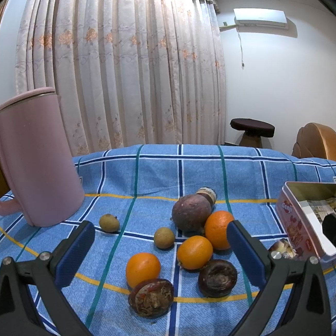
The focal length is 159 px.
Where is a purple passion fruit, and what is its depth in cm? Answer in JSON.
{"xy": [190, 212], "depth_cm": 17.6}
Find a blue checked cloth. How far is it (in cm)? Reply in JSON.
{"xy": [138, 176], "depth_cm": 28.2}
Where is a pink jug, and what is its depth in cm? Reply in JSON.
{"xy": [35, 165], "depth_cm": 17.5}
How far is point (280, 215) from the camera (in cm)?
19.1
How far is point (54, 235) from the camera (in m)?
0.194
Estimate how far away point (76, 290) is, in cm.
12.1
